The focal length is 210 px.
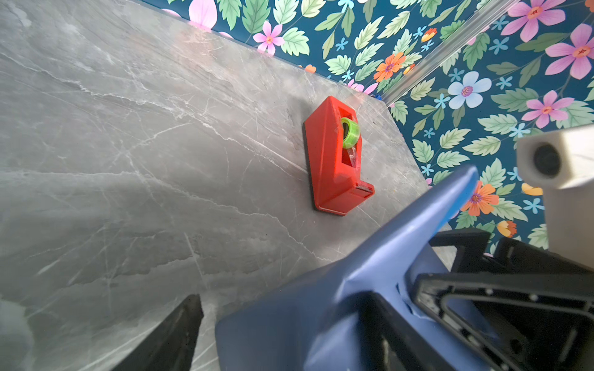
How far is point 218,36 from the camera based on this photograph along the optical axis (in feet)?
1.07

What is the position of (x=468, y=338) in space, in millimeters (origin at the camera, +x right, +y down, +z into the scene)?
(98, 75, 110)

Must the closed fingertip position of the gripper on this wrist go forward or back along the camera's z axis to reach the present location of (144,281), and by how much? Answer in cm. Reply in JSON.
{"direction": "forward", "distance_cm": 6.3}

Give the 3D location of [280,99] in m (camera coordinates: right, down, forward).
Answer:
(-0.008, -0.140, 0.352)

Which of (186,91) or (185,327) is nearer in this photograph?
(185,327)

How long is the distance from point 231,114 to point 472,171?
25.7cm

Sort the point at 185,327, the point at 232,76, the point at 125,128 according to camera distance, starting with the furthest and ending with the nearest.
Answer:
the point at 232,76
the point at 125,128
the point at 185,327

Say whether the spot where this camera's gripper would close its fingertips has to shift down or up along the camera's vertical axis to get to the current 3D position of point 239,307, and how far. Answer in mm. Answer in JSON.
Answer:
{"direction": "down", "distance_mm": 51}

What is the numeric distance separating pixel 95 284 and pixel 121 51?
22.1 centimetres

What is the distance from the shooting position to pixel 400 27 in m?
0.48

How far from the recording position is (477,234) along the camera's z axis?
6.80 inches

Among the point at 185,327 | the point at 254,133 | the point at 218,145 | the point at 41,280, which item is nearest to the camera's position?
the point at 185,327

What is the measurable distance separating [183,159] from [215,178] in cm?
3.6

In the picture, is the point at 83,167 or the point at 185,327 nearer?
the point at 185,327

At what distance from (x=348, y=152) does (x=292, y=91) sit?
0.17 metres

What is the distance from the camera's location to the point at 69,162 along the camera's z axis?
161 mm

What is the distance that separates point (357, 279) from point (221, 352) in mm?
136

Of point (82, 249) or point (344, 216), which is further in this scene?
point (344, 216)

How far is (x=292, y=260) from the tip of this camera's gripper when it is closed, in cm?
14.6

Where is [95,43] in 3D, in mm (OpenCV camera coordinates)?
(-194, -139, 212)

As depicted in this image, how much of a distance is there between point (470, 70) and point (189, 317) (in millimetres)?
783

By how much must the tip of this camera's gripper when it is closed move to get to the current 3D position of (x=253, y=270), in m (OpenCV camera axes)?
(-0.030, 0.027, 0.114)

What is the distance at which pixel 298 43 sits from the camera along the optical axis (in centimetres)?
43.1

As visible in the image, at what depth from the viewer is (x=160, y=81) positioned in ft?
0.78

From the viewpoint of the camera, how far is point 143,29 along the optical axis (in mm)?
253

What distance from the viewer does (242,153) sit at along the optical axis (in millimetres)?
259

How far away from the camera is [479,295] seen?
0.11 meters
